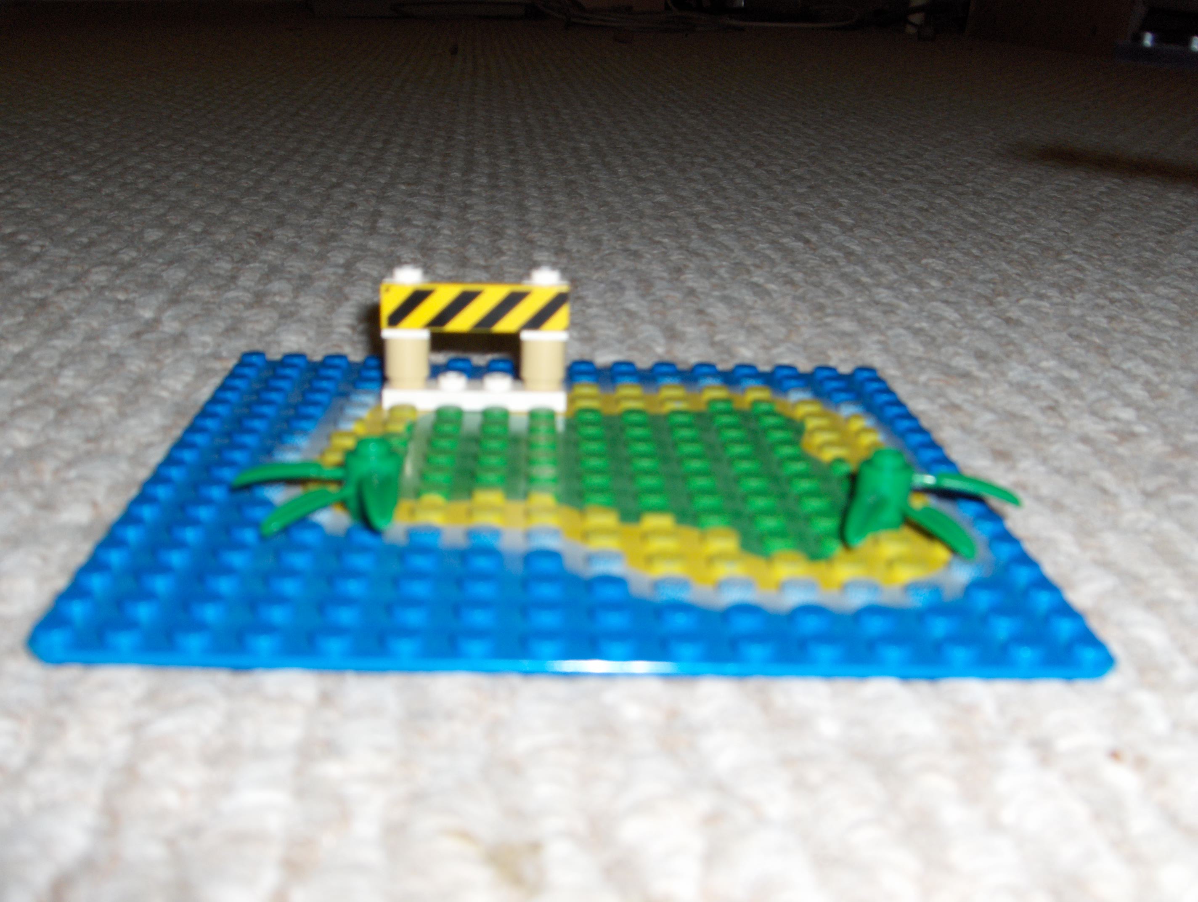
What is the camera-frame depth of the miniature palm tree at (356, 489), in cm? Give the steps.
Edges: (232, 484), (399, 480)
Real size across the line of sight ≈ 2.2 cm
Size in the image = √((399 - 232)² + (484 - 480)²) = 167 px
Focal length ≈ 1350 px
Distance = focal length · real size / size in the image = 1350 · 2.2 / 167 = 17.8 cm
